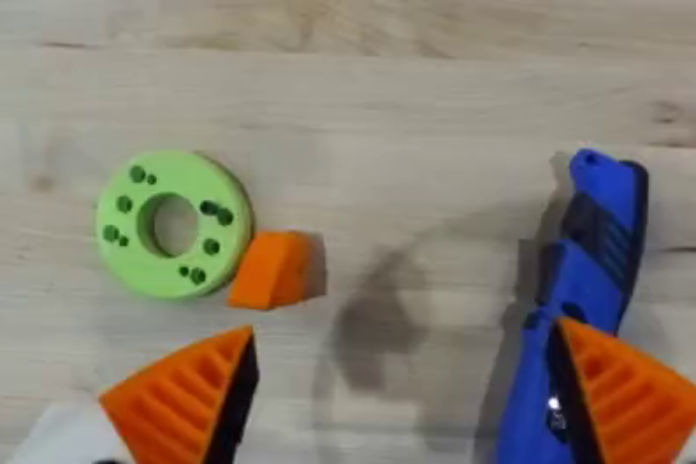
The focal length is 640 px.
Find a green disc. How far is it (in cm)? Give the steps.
Pixel: (162, 174)
Endpoints: (95, 224), (250, 224)
Size in pixels = 250 - 95 = 155 px
True size ≈ 9.1 cm
Depth = focal length · true size / size in pixels = 640 · 9.1 / 155 = 37.6 cm
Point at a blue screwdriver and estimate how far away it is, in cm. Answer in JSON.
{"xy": [593, 261], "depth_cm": 34.4}
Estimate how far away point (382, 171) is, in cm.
38.5
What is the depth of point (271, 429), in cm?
39.8
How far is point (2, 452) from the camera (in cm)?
41.0
